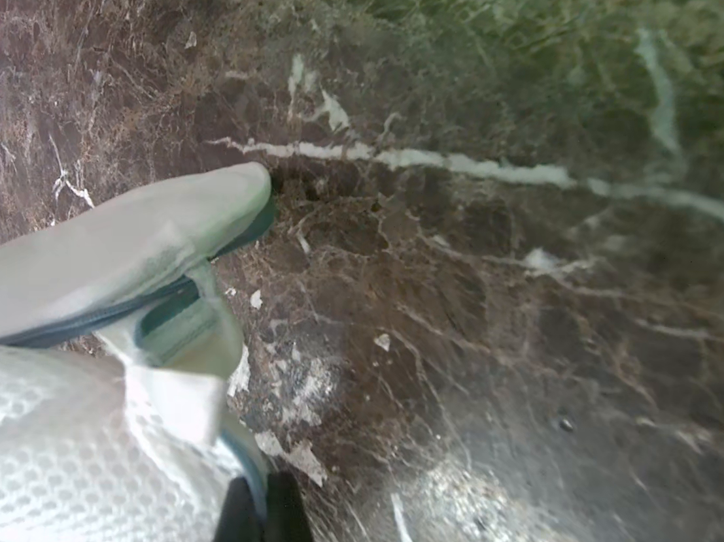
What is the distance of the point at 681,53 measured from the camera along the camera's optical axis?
0.459ft

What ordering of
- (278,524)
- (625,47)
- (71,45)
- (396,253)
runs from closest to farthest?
(278,524) < (625,47) < (396,253) < (71,45)

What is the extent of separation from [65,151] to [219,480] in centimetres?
34.9

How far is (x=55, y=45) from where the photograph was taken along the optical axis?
0.32 meters

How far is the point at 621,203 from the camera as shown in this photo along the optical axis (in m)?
0.15

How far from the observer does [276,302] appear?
21.5cm

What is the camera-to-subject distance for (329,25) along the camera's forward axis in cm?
19.0

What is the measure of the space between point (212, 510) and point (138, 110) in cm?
26.0

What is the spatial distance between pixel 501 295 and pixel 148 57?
0.24m

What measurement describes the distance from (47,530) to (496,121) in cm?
16.6

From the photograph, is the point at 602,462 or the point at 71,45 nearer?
the point at 602,462

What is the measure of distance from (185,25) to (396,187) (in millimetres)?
164

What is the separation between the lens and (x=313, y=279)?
7.98 inches

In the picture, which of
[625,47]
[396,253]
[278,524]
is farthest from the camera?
[396,253]

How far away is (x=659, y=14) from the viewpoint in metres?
0.14

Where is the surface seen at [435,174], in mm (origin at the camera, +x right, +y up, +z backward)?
(25, 34, -173)

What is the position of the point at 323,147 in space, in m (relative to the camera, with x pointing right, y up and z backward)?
(-0.018, 0.052, -0.196)

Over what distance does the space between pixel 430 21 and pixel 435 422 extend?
0.14 m

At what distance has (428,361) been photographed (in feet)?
0.59

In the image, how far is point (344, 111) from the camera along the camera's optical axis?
190mm

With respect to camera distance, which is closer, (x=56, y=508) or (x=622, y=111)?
(x=56, y=508)

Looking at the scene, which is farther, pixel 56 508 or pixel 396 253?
pixel 396 253

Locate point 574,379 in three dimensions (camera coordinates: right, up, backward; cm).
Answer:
(6.2, -3.1, -15.8)
